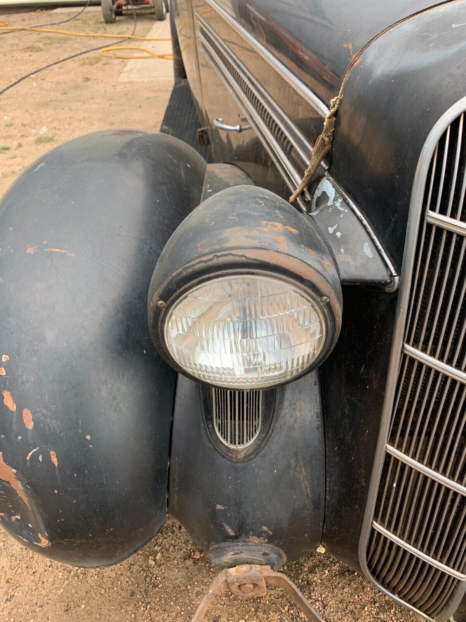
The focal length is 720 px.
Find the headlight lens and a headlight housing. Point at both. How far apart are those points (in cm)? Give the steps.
Headlight lens: at (244, 332), depth: about 82.8 cm
Headlight housing: at (245, 292), depth: about 81.2 cm
Offset in the image plane: about 4.6 cm
Depth offset = 82.8 - 81.2 = 1.6 cm
Distance = sqrt(offset in the image plane^2 + depth offset^2) = sqrt(4.6^2 + 1.6^2) = 4.9 cm
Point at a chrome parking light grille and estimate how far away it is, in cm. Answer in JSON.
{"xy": [237, 416], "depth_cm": 98.1}
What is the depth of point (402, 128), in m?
0.816
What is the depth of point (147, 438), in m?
0.973
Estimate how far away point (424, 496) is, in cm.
93.1
